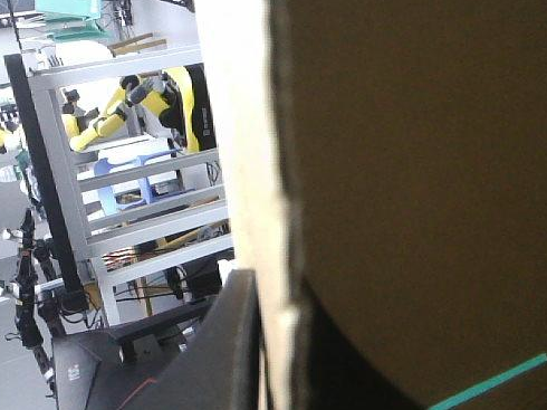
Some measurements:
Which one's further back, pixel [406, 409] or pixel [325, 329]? pixel [325, 329]
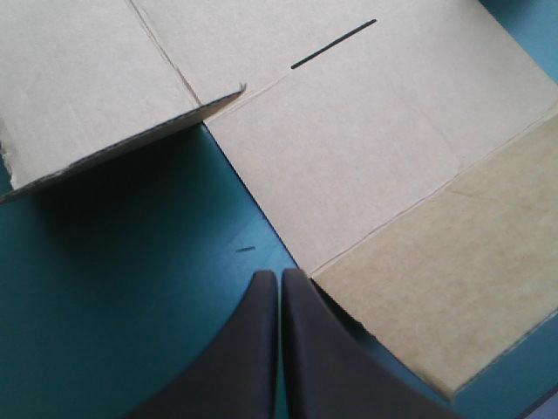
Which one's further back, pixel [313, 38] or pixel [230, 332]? pixel [313, 38]
